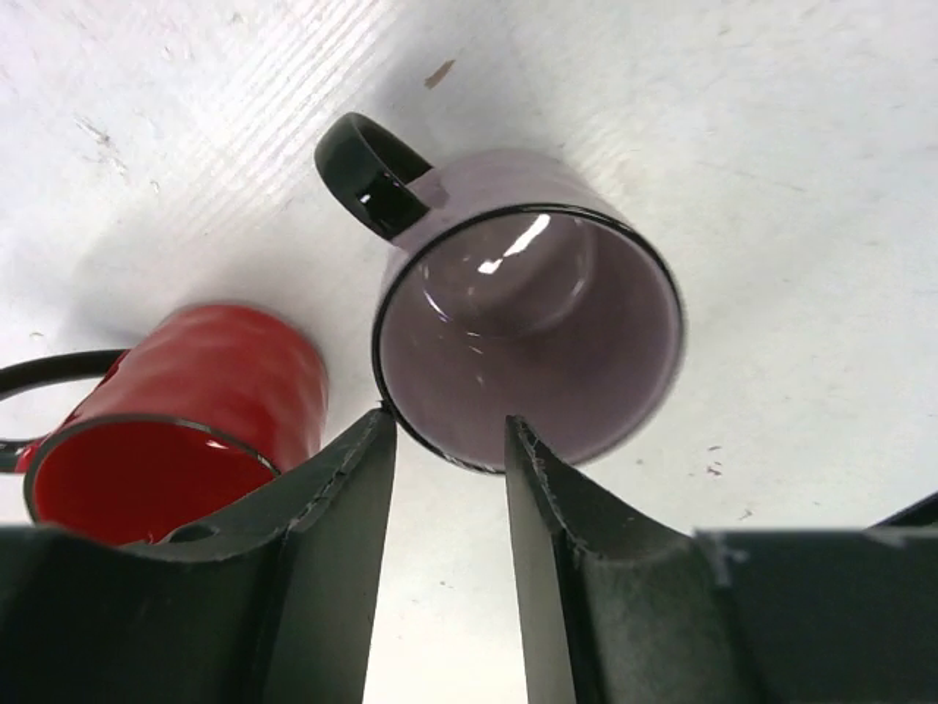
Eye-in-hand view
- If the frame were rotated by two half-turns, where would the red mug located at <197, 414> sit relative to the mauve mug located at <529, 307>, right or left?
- left
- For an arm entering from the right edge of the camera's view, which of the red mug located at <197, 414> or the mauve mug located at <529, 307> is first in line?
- the mauve mug
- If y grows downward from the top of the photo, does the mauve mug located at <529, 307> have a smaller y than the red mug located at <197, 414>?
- yes
